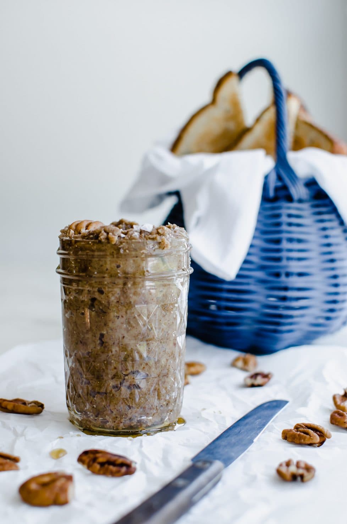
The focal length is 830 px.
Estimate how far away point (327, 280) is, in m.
0.591
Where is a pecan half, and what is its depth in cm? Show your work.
Pixel: (106, 463)
Endpoints: (78, 457), (136, 469)
Apparent size = sqrt((136 - 78)**2 + (469 - 457)**2) = 59 px
Real size ~ 2.8 cm
Depth = focal length * real size / apparent size = 830 * 2.8 / 59 = 39.4 cm
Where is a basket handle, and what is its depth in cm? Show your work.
Pixel: (280, 137)
Endpoints: (263, 58), (293, 199)
Apparent size = sqrt((293 - 263)**2 + (199 - 58)**2) = 144 px
Real size ~ 10.0 cm
Depth = focal length * real size / apparent size = 830 * 10.0 / 144 = 57.6 cm
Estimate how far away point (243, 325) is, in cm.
59.0
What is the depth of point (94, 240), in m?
0.419
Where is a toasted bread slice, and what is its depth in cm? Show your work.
Pixel: (214, 120)
Endpoints: (187, 154), (239, 80)
Apparent size = sqrt((239 - 187)**2 + (154 - 80)**2) = 90 px
Real size ~ 7.1 cm
Depth = focal length * real size / apparent size = 830 * 7.1 / 90 = 65.5 cm
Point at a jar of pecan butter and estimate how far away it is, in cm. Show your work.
Pixel: (124, 324)
Endpoints: (122, 220), (124, 434)
Apparent size = sqrt((124 - 122)**2 + (434 - 220)**2) = 214 px
Real size ~ 11.1 cm
Depth = focal length * real size / apparent size = 830 * 11.1 / 214 = 43.1 cm
